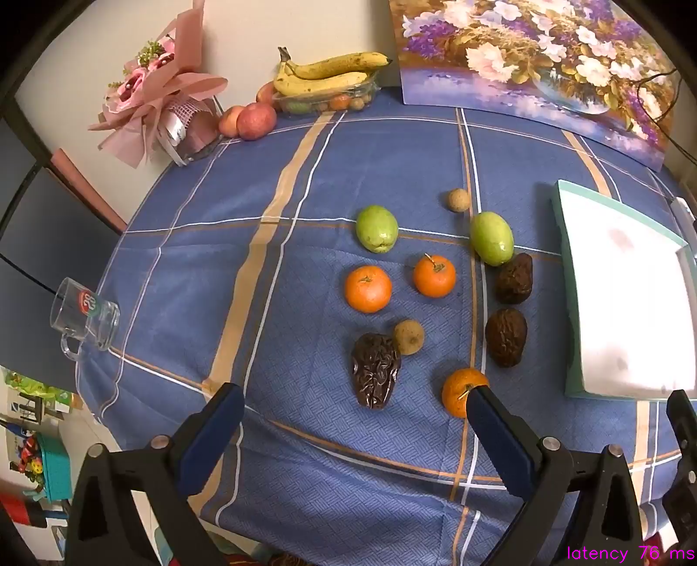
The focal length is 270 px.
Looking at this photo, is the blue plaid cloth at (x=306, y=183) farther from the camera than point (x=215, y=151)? no
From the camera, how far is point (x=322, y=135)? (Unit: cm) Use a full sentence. In this image, the depth of point (x=322, y=135) is roughly 35.2 centimetres.
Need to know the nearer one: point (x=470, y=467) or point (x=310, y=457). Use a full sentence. Looking at point (x=470, y=467) and point (x=310, y=457), what sits nearer the lens is point (x=470, y=467).
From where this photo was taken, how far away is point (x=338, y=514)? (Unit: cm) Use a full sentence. In camera coordinates, point (x=338, y=514) has a depth of 16.0 centimetres.
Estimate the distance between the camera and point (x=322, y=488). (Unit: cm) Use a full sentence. Looking through the camera, point (x=322, y=488) is about 17.2 centimetres away.
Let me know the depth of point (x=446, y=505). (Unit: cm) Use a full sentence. The scene depth at point (x=446, y=505) is 14.8 centimetres.
